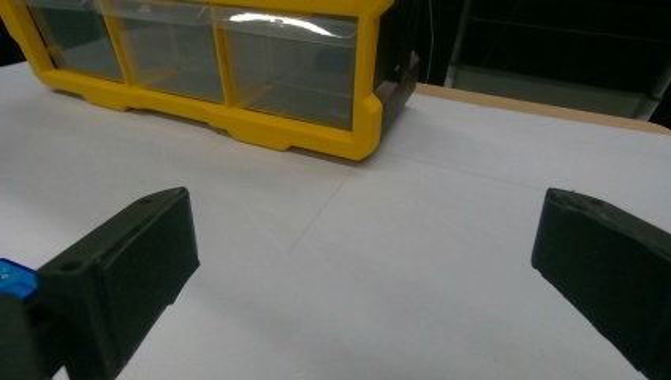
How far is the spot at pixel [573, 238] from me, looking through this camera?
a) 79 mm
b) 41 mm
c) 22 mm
a) 79 mm
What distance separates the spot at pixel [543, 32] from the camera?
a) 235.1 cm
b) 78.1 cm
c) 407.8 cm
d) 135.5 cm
d) 135.5 cm
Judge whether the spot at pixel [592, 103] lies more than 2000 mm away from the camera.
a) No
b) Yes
a) No
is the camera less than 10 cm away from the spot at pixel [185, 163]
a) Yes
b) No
b) No
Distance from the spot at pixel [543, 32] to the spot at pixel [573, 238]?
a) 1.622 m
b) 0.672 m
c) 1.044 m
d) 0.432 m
a) 1.622 m
